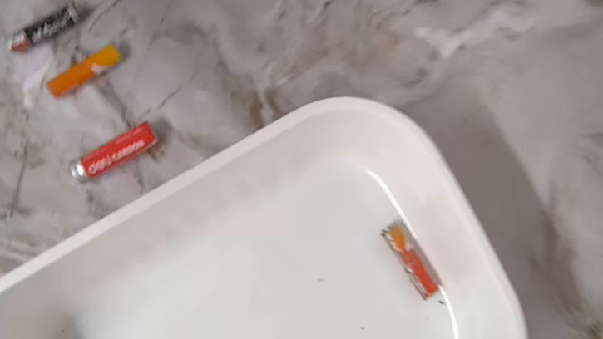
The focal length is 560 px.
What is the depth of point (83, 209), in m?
0.313
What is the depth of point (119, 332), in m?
0.306
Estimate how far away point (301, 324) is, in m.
0.309
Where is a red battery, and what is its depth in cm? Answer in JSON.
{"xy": [122, 148], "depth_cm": 30.2}
